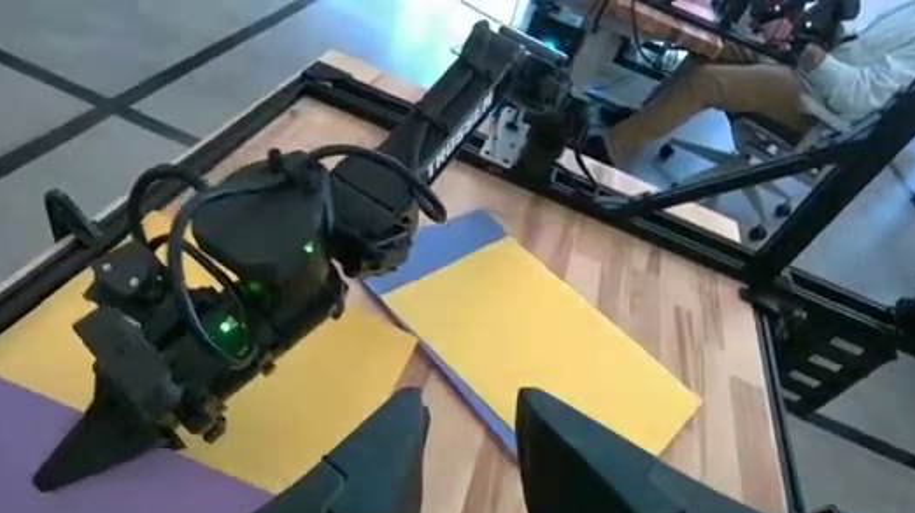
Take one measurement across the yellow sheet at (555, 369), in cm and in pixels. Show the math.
True span ≈ 30.5 cm
Edge pixels: (438, 270), (653, 452)
Span in pixels = √((653 - 438)² + (452 - 270)²) = 282 px
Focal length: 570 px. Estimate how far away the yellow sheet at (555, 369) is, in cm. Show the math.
Depth = focal length × true span / span in pixels = 570 × 30.5 / 282 = 61.6 cm
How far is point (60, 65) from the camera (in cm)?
220.1
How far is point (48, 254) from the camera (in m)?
0.51
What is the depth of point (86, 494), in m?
0.34
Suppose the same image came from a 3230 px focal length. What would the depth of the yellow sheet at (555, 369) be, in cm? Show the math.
Depth = focal length × true span / span in pixels = 3230 × 30.5 / 282 = 349.3 cm
